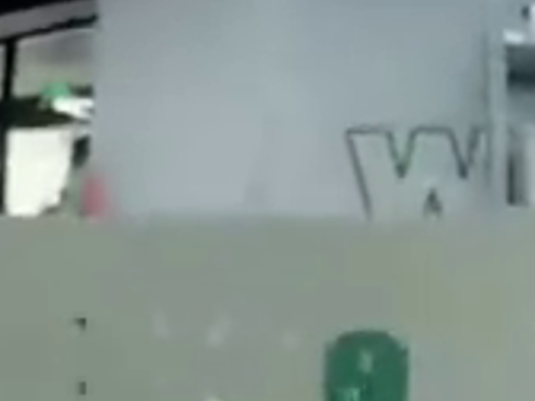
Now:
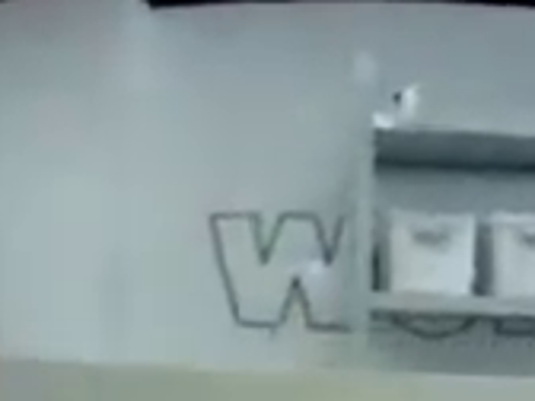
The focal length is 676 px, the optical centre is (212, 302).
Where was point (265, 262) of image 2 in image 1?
[402, 176]
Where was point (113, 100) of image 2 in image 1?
[242, 21]
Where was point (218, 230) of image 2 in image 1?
[354, 145]
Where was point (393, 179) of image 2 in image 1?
[525, 95]
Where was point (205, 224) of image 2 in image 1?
[341, 139]
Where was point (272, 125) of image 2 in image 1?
[401, 42]
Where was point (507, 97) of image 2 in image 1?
out of view
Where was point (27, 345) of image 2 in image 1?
hidden
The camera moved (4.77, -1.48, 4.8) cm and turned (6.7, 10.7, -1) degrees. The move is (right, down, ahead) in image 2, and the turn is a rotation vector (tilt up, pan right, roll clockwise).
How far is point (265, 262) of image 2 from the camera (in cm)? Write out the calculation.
Match in image 1: (402, 176)
Lens distortion: too large to triangulate
Depth by eye ≈ 266.6 cm
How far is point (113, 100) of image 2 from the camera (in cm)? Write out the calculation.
Match in image 1: (242, 21)
Lens distortion: too large to triangulate
Depth by eye ≈ 265.9 cm
